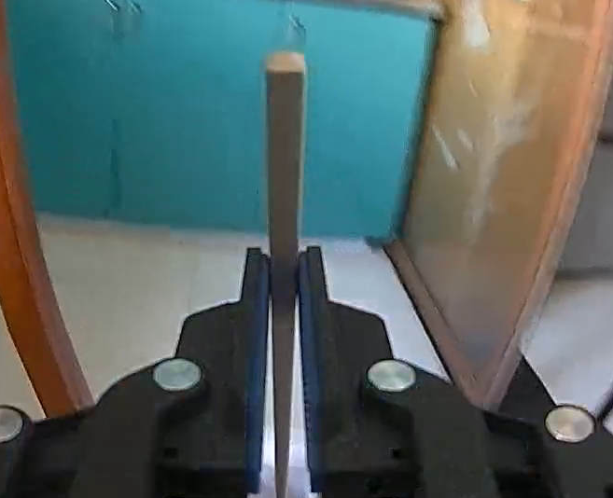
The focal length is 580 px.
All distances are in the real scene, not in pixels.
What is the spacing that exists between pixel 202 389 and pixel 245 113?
1507mm

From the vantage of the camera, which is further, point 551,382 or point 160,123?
point 160,123

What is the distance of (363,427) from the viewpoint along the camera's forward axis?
8.0 cm

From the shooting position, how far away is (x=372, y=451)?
7.7cm

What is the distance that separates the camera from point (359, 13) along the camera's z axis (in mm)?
1435

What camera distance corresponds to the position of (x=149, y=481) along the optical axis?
6.8 cm

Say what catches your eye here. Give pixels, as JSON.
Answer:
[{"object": "pale chopstick", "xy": [284, 157]}]

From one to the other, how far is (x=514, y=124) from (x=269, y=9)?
0.707 metres

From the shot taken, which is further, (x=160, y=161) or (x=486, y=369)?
(x=160, y=161)

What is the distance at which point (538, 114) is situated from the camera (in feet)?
3.385

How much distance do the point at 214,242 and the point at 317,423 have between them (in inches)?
65.47

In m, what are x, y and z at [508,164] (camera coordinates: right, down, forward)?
(0.430, -0.165, 1.154)

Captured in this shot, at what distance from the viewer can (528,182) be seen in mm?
1071

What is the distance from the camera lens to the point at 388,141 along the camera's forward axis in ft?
5.364

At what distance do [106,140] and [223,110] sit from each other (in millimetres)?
342

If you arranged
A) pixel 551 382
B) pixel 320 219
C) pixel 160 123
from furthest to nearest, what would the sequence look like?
1. pixel 320 219
2. pixel 160 123
3. pixel 551 382

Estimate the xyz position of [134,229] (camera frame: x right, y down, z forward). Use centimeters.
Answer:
(-52.1, -4.8, 169.8)

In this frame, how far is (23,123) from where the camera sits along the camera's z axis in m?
1.449
